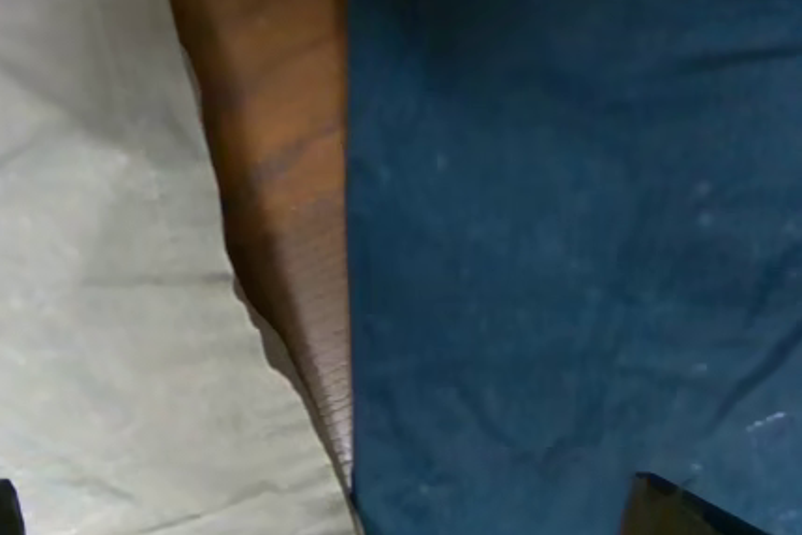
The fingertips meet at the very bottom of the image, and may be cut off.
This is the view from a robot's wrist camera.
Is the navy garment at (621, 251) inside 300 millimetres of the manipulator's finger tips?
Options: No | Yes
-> Yes
